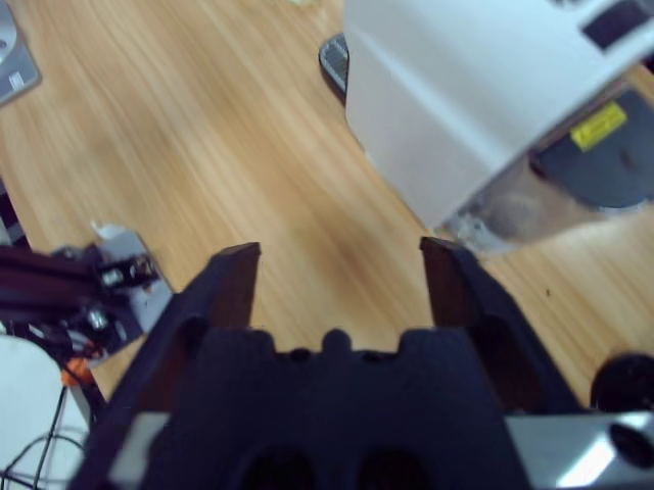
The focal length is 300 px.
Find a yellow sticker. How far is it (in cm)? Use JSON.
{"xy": [598, 125], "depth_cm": 18.9}
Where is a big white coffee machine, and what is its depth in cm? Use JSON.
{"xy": [480, 92], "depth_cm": 18.5}
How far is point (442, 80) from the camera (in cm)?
20.3
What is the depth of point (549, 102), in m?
0.160
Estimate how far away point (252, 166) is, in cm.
35.5
